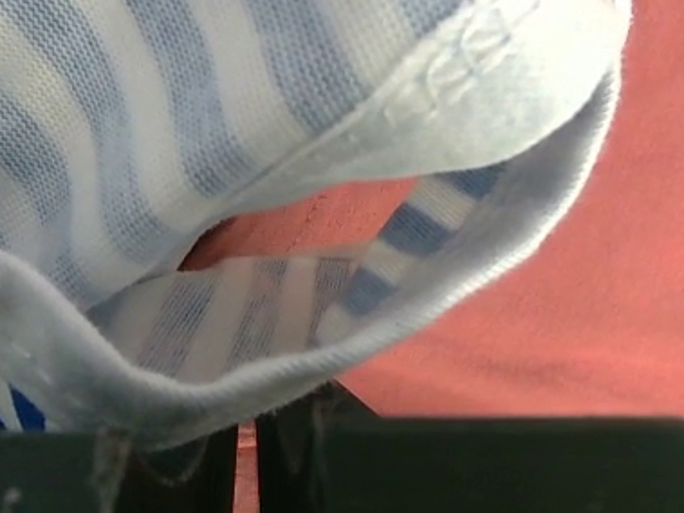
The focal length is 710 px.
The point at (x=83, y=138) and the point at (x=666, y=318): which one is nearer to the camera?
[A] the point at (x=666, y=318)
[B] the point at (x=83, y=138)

B

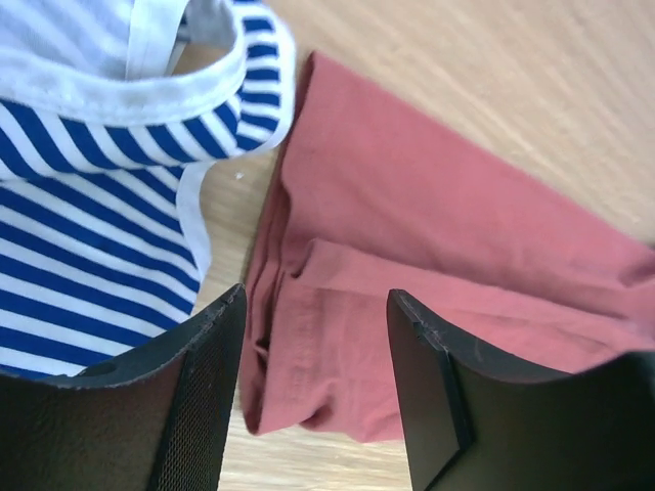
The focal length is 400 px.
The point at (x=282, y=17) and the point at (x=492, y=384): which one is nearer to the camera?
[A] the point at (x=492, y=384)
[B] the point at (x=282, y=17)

A

